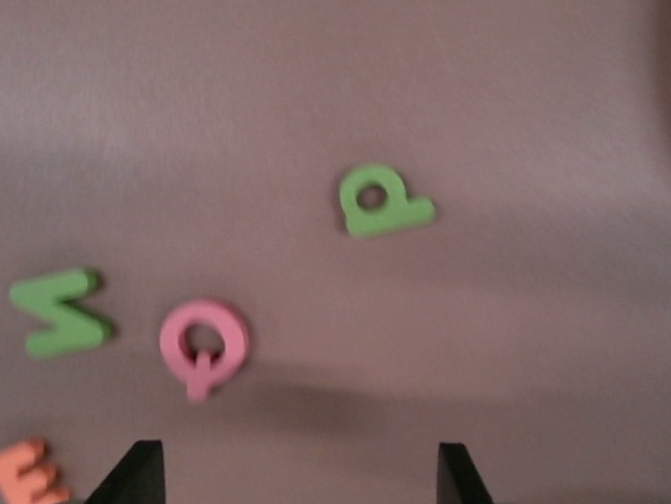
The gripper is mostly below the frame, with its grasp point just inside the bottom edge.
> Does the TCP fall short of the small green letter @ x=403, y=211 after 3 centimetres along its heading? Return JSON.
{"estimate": true}
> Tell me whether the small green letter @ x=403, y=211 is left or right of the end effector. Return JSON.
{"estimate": "right"}
